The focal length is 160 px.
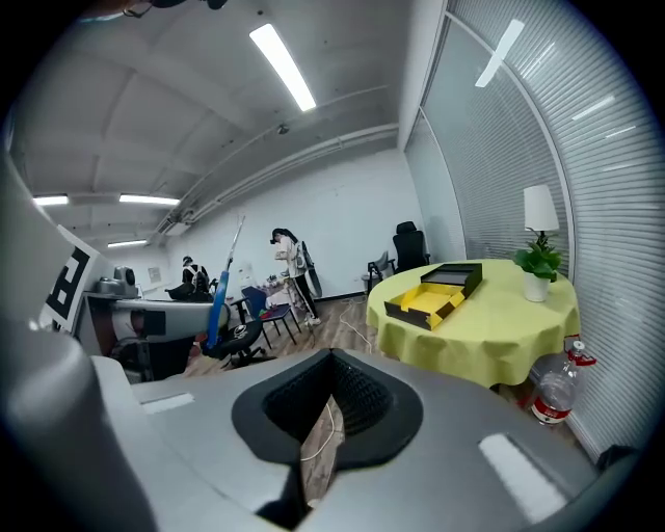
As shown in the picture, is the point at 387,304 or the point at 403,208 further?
the point at 403,208

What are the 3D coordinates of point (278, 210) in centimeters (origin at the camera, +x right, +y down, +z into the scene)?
(-115.1, -125.1, 317.4)

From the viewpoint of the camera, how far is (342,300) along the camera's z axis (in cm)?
302.6

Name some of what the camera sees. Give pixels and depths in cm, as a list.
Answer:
- container (432, 292): 61.2 cm

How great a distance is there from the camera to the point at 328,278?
316.8 cm

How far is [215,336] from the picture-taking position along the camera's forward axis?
0.127 metres

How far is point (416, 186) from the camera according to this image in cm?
221.9

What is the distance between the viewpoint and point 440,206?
5.429 ft

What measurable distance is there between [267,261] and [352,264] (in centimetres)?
191.7

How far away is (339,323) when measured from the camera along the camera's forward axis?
6.964 feet

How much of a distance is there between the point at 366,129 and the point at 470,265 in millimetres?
2591

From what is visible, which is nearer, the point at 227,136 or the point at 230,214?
the point at 227,136

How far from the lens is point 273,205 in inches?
125.20

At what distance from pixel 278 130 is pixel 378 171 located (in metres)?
1.816

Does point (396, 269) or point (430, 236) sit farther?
point (396, 269)

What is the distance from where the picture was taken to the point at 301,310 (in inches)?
99.97

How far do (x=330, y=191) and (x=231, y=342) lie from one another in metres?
2.854

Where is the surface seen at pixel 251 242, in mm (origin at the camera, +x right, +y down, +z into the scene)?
(-1900, -612, 3452)
